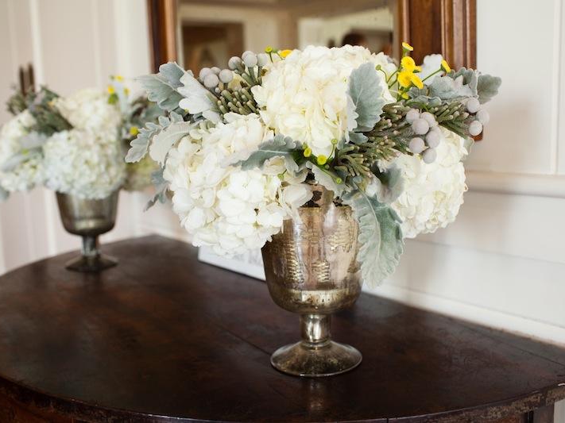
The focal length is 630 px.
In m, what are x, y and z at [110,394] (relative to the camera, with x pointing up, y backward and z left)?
(-0.28, -0.96, 0.26)

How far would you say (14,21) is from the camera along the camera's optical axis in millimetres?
3267

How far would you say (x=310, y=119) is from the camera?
2.69 ft

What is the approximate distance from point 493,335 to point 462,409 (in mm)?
325

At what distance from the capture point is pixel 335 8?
1448 millimetres

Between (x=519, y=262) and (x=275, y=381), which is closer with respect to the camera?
(x=275, y=381)

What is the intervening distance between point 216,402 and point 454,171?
1.56 feet

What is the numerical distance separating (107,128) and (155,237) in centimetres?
63

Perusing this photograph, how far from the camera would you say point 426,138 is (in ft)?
2.59

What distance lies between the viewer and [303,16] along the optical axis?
5.05 feet

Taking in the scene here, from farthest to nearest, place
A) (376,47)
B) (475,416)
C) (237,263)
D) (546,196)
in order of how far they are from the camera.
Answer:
(237,263) > (376,47) > (546,196) > (475,416)

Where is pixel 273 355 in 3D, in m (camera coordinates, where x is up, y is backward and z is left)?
(-0.25, -1.08, 0.01)

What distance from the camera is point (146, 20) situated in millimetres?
2144

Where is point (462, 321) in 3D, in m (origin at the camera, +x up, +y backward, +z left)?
(-0.22, -1.25, -0.35)

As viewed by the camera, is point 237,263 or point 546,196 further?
point 237,263

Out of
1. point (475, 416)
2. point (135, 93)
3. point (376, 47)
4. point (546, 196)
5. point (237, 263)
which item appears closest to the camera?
point (475, 416)

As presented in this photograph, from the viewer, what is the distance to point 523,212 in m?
1.15

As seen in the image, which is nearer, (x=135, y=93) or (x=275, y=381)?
(x=275, y=381)

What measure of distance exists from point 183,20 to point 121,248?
75cm

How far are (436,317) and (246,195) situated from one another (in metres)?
0.62

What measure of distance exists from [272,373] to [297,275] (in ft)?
0.59

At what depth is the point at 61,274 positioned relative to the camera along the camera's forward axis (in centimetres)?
177

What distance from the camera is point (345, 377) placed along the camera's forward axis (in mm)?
999
